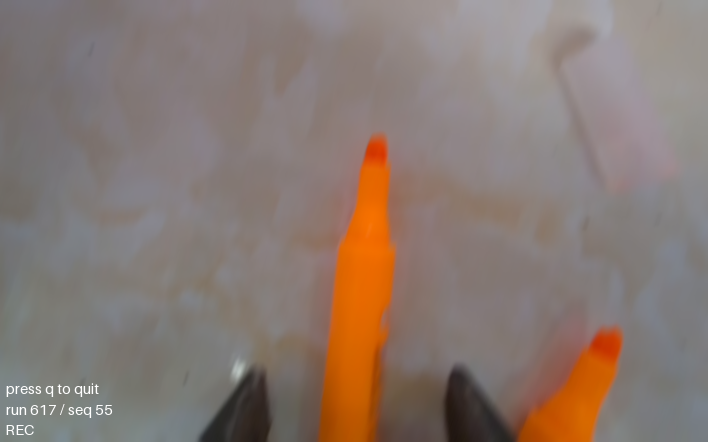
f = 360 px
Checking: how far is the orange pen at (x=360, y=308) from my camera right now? 8.6 cm
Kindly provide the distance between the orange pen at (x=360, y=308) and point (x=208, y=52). 8.0 cm
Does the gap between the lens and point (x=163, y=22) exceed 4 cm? Yep
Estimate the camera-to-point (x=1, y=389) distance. 10.6 cm
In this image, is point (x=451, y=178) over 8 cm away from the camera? Yep
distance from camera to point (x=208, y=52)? 10.2 cm
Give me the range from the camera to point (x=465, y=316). 10.1 cm
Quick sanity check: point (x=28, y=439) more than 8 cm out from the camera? Yep
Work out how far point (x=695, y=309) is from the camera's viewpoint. 9.9 cm
